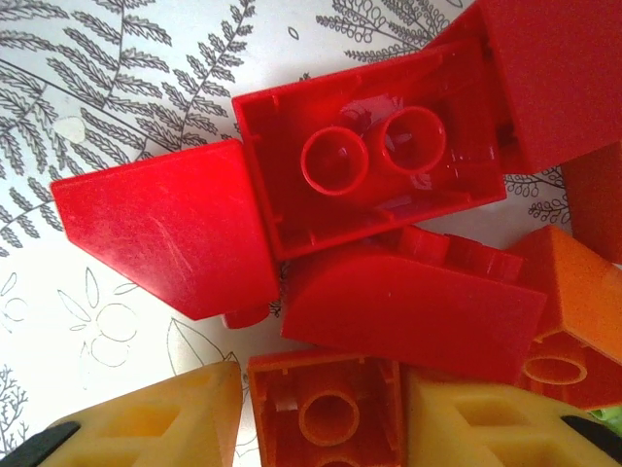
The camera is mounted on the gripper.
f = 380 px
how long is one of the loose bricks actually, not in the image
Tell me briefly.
4.9 centimeters or so.
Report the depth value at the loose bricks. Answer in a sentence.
I'd say 6.9 centimeters.
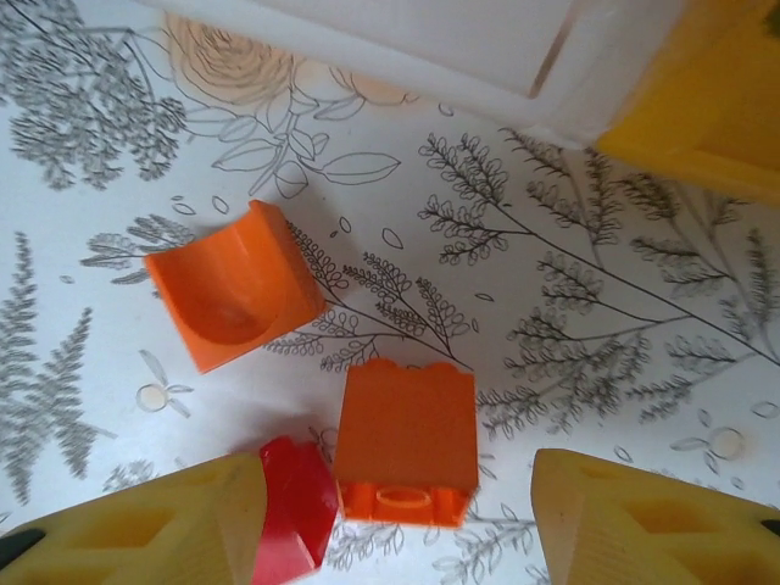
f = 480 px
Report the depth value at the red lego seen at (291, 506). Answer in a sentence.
I'd say 11.4 centimeters.
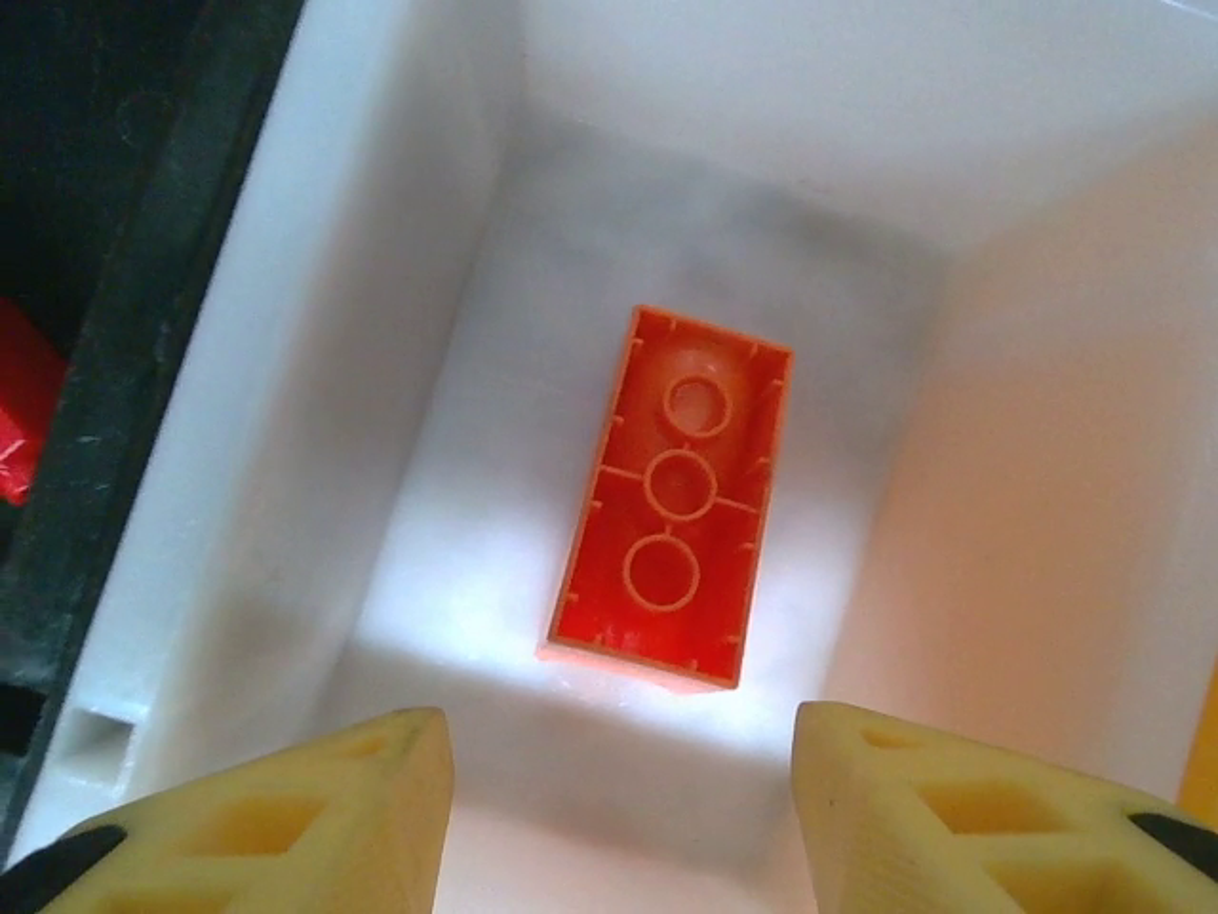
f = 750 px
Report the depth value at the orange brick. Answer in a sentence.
I'd say 13.0 centimeters.
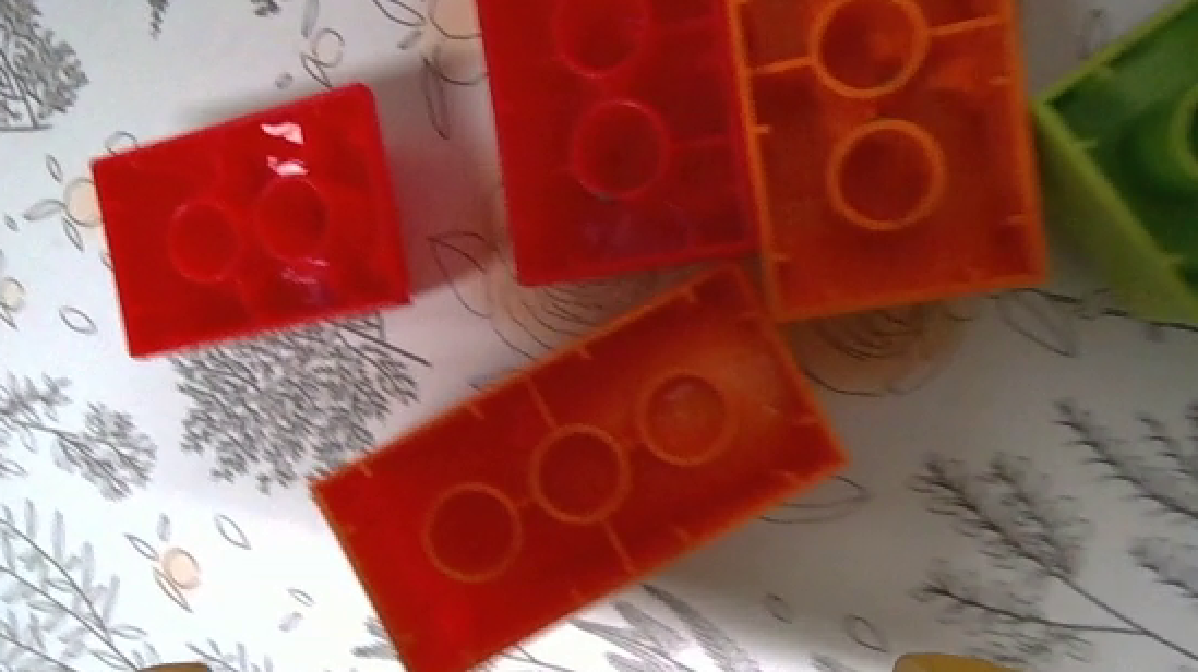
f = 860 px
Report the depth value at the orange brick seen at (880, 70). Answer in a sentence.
I'd say 10.4 centimeters.
